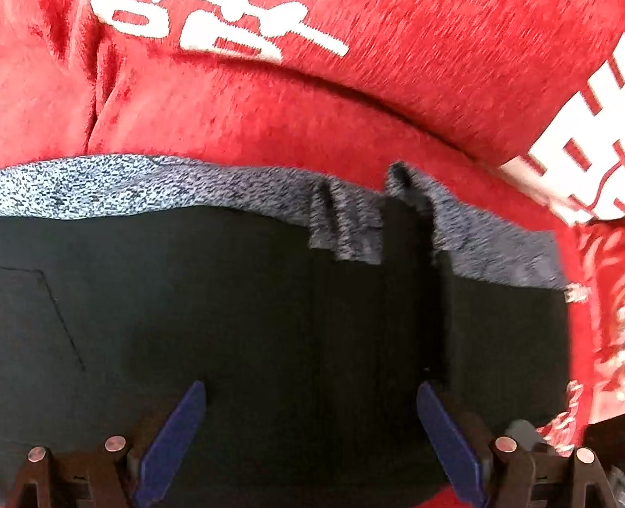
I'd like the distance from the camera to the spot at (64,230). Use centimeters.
approx. 11.5 centimeters
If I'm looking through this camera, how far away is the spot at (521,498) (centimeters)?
approx. 3.9 centimeters
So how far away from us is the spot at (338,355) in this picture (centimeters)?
approx. 13.1 centimeters
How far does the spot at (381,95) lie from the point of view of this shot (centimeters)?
approx. 19.0 centimeters
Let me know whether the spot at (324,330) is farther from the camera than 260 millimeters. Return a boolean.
false
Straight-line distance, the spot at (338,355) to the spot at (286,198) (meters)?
approx. 0.080 meters
